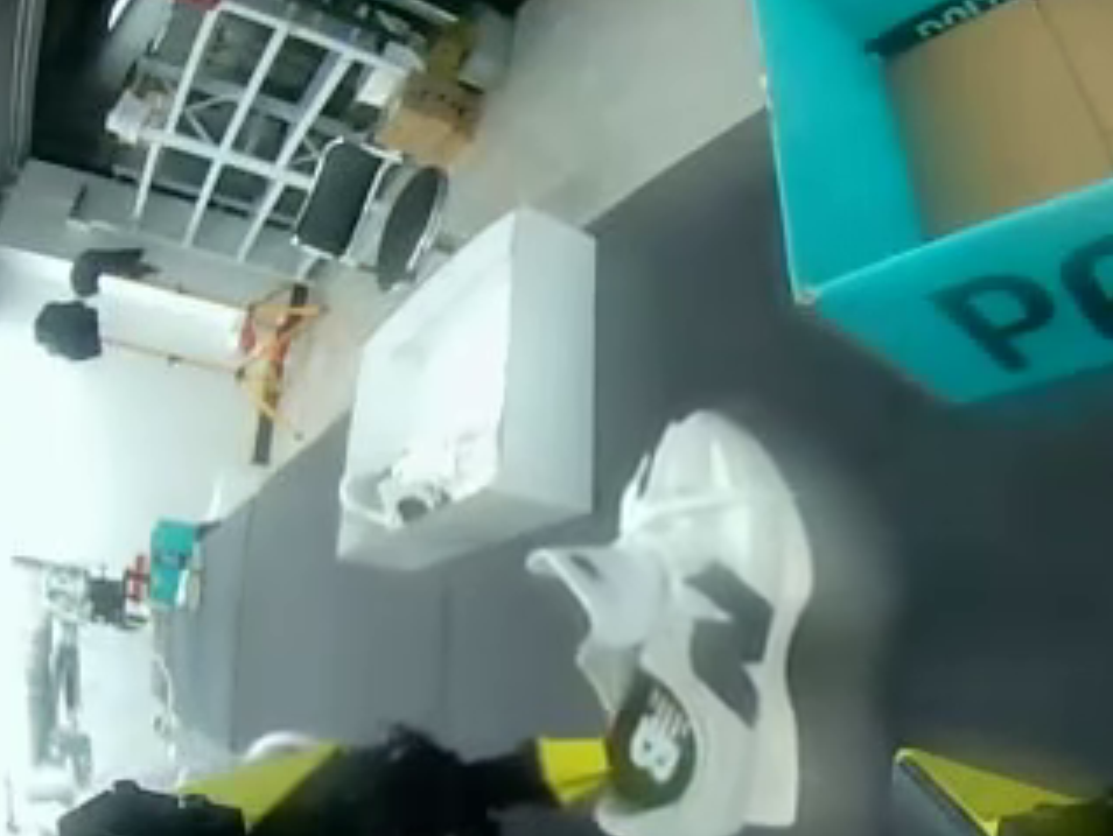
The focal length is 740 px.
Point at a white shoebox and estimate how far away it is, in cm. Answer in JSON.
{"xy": [439, 365], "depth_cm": 90.9}
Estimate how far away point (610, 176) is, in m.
2.180
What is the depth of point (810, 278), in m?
0.314
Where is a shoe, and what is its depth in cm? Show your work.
Pixel: (698, 592)
Edges: (577, 664), (807, 602)
Size in pixels = √((807 − 577)² + (664 − 602)²) = 238 px
Physical size ≈ 14.5 cm
Depth = focal length × physical size / size in pixels = 740 × 14.5 / 238 = 45.1 cm
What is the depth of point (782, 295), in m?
0.521
